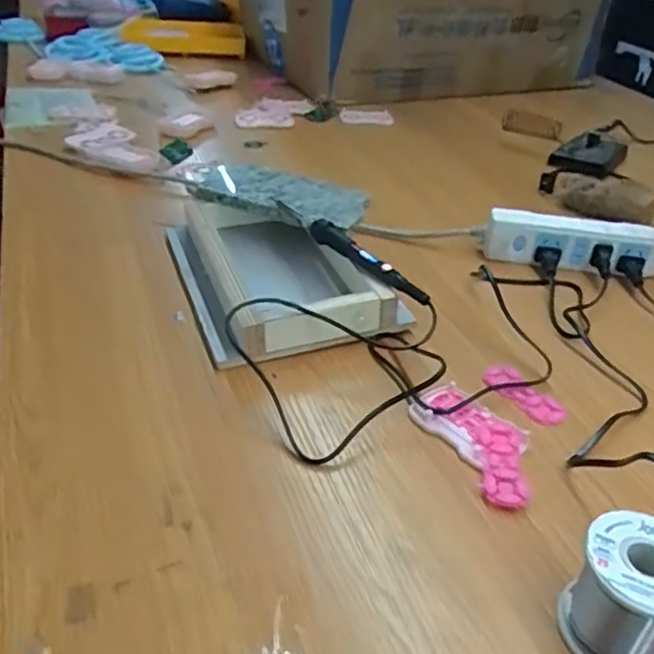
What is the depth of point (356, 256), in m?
0.609
